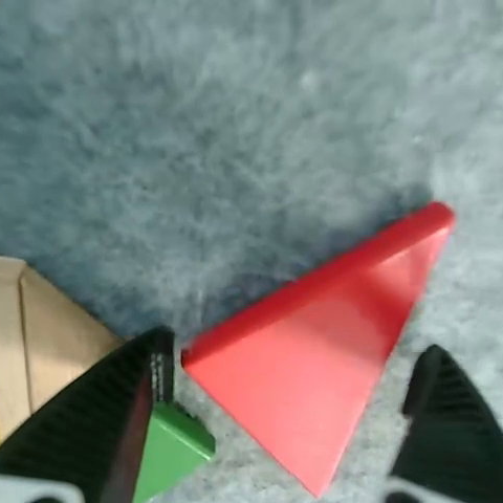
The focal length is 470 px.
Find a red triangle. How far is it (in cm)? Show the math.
Location: (292, 366)
Edges: (245, 428), (453, 221)
Size in pixels = √((453 - 245)² + (428 - 221)²) = 293 px
Physical size ≈ 7.1 cm
Distance = focal length × physical size / size in pixels = 470 × 7.1 / 293 = 11.4 cm
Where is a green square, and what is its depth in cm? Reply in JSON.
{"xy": [178, 444], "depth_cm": 12.7}
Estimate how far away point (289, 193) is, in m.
0.10
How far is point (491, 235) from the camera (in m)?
0.10
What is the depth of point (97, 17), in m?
0.08
